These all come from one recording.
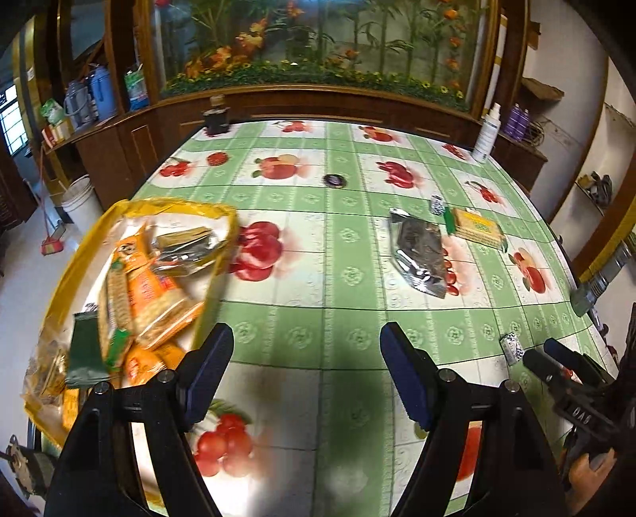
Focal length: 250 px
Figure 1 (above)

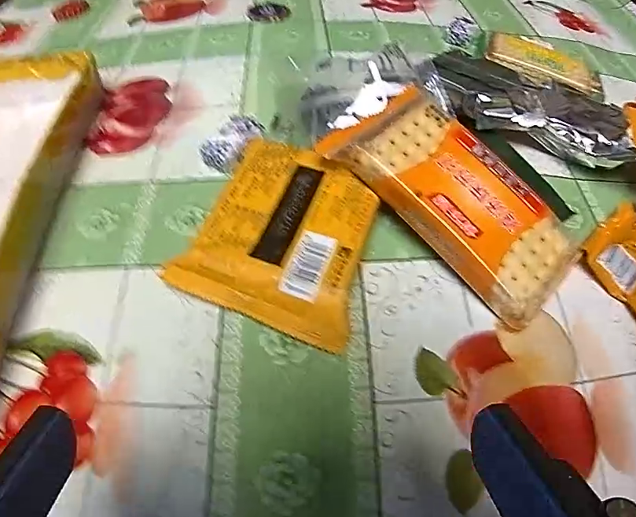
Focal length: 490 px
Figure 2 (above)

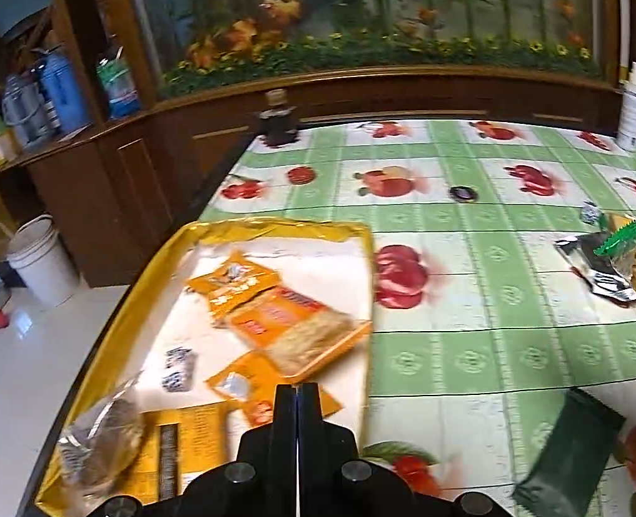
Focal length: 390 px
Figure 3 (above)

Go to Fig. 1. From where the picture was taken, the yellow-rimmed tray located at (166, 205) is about 257 mm away.
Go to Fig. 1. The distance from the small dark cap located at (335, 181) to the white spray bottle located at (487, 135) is 451 mm.
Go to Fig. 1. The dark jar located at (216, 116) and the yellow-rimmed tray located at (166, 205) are 327 mm apart.
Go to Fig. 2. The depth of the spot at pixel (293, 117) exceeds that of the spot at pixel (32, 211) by 80 mm.
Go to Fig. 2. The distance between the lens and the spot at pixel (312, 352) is 189 mm.
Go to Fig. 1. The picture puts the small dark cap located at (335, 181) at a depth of 350 mm.
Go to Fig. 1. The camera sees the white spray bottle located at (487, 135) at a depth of 421 mm.
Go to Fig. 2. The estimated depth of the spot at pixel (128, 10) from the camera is 395 mm.
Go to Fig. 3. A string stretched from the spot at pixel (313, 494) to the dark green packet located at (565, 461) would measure 206 mm.
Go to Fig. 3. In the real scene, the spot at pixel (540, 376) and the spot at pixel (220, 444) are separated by 223 mm, point to point.
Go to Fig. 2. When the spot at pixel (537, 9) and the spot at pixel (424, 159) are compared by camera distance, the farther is the spot at pixel (537, 9).
